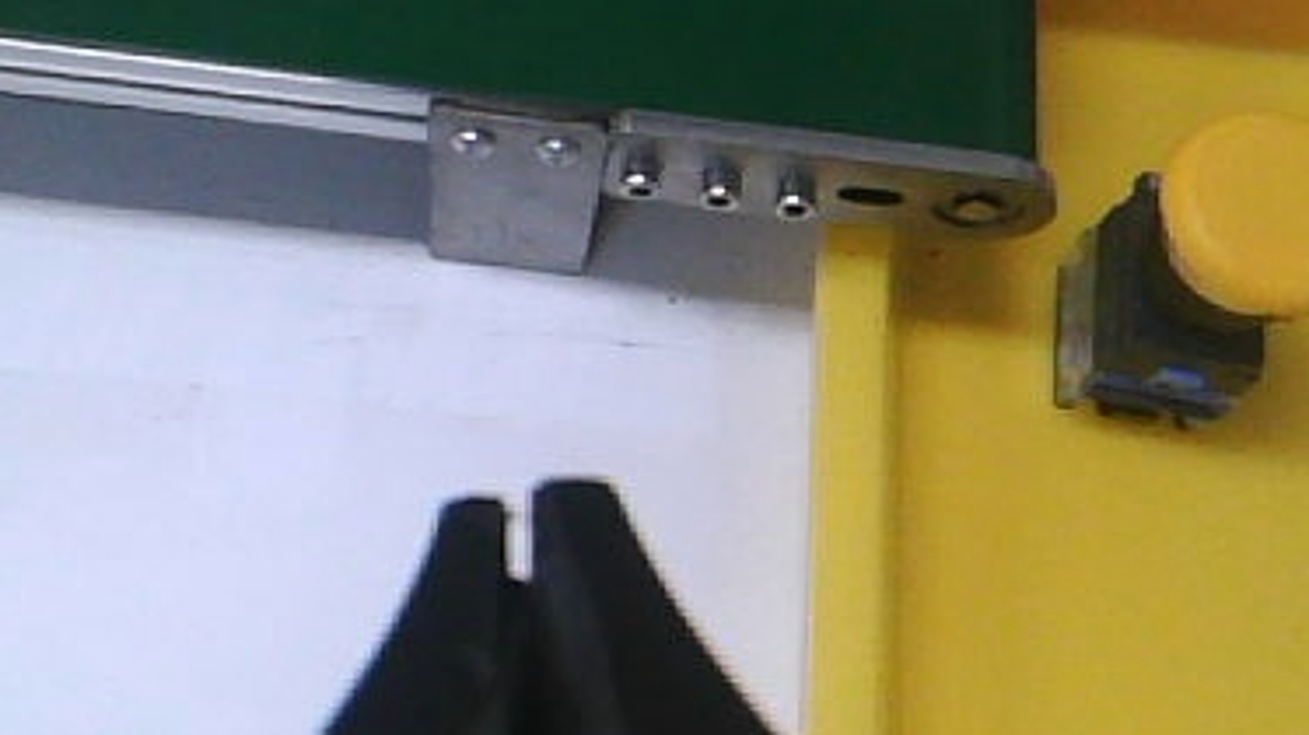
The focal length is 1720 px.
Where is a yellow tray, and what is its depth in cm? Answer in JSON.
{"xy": [1251, 712], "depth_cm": 33.2}
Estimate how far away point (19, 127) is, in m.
0.381
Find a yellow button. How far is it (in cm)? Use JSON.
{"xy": [1275, 222], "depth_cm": 29.7}
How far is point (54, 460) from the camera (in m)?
0.348
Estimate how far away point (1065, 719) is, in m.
0.331
